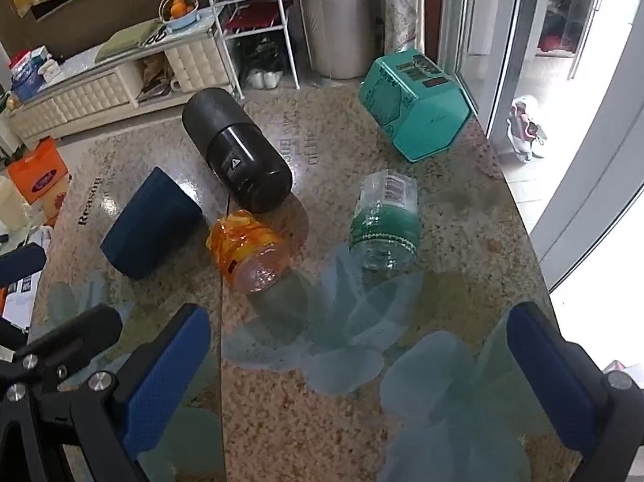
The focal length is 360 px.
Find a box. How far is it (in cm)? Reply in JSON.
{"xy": [419, 107], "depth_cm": 34.1}
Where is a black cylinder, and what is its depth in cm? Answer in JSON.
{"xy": [223, 133], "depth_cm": 35.9}
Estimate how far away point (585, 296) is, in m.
0.797
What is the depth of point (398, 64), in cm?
36.7
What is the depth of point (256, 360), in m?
0.291
